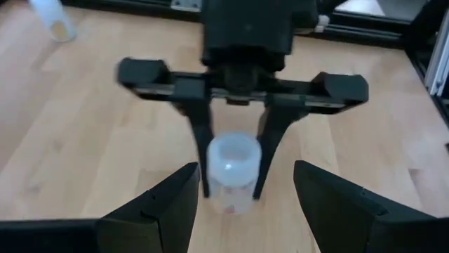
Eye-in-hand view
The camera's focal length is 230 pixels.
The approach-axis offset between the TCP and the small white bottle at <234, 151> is 3.5 cm.
